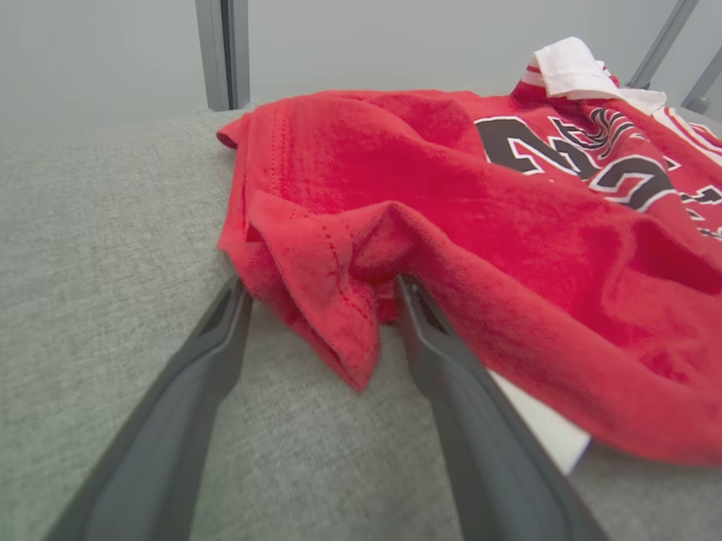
| camera depth of the spot at pixel 206,135 (cm) | 20.1 |
| camera depth of the spot at pixel 370,400 (cm) | 10.3 |
| camera depth of the spot at pixel 16,361 (cm) | 9.5 |
| camera depth of the spot at pixel 103,210 (cm) | 14.5 |
